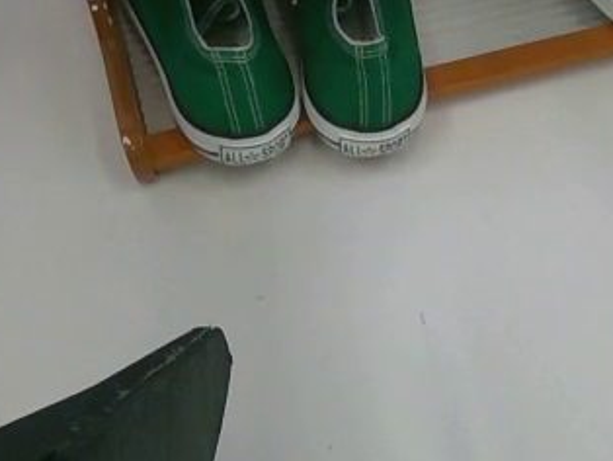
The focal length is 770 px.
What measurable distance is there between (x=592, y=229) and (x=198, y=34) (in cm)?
23.7

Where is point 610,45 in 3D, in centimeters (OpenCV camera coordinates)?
(19.1, -11.7, 46.0)

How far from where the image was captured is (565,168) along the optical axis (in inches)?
17.28

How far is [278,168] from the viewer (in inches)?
17.94

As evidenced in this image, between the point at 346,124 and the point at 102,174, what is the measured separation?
15.1 centimetres

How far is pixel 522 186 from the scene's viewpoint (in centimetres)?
43.5

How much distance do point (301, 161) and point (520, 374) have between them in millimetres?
178

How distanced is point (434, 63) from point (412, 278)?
154 millimetres

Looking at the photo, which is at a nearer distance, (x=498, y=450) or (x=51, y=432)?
(x=51, y=432)

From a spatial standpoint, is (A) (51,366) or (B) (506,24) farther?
(B) (506,24)

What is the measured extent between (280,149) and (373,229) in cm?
6.8

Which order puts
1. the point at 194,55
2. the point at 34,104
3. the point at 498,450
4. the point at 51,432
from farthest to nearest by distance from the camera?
the point at 34,104, the point at 194,55, the point at 498,450, the point at 51,432

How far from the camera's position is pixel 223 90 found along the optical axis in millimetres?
387

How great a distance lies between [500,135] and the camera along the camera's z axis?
45.5 cm

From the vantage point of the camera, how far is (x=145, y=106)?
45.7 cm

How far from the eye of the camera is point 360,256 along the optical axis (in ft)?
1.376

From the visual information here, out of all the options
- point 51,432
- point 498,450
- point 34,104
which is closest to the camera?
point 51,432

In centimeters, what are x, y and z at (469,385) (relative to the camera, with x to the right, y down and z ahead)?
(8.2, 7.8, 37.5)

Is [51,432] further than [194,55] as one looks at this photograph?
No

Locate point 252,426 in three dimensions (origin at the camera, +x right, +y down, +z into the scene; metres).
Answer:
(-0.025, 0.095, 0.375)

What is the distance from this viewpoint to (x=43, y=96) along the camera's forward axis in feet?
1.639

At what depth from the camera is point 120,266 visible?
429mm

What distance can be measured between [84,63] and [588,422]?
0.374 m
